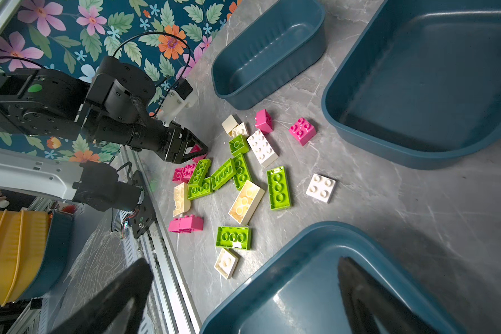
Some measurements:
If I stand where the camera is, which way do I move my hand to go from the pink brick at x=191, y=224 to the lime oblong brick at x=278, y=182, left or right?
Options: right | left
right
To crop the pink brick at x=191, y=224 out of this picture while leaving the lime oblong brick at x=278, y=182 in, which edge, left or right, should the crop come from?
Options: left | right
left
